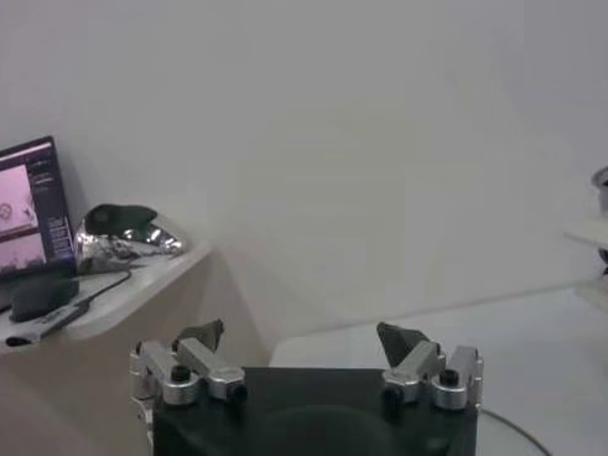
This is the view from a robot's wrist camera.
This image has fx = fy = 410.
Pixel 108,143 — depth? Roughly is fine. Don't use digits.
Seventy-three centimetres.
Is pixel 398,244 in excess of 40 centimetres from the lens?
Yes.
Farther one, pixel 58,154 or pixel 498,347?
Pixel 58,154.
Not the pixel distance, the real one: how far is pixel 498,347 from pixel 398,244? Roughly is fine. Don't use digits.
Twenty-two centimetres.
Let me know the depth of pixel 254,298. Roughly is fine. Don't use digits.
Seventy-six centimetres.
